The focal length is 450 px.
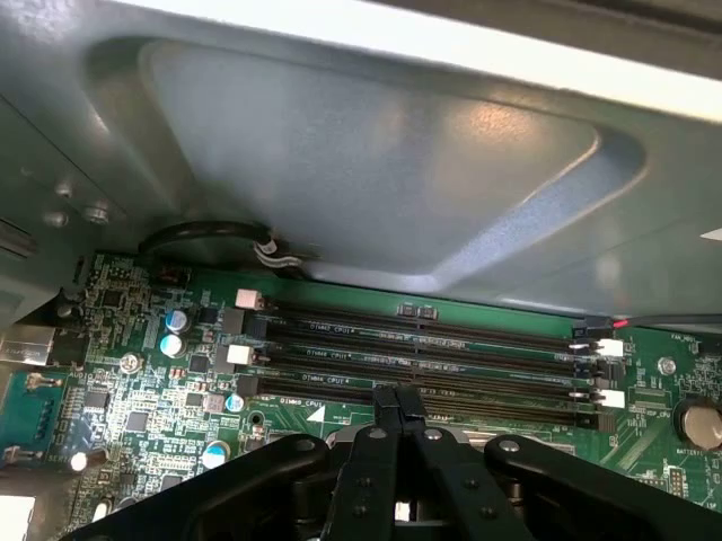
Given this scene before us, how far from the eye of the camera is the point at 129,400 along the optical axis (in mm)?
165

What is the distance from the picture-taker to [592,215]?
96 mm

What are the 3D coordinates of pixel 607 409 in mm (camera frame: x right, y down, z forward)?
(99, 54, 176)

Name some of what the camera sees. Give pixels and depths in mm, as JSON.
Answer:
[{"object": "motherboard", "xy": [146, 384], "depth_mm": 167}]

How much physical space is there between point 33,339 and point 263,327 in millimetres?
73

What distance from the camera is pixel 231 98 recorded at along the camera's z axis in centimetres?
7.5

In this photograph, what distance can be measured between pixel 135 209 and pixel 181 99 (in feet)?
0.19

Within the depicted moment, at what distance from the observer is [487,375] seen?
18.4 centimetres

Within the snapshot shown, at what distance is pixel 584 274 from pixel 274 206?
0.10 meters

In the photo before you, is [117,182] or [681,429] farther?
[681,429]

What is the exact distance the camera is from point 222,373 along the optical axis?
171 mm

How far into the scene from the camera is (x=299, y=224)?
0.447 feet

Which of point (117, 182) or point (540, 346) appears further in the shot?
point (540, 346)

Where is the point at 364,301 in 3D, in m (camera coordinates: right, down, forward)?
(0.002, 0.011, 0.184)

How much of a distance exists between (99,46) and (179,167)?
0.04 m

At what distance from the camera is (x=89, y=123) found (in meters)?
0.08

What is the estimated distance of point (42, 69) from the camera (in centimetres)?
6.6

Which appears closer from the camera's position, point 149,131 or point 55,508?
point 149,131
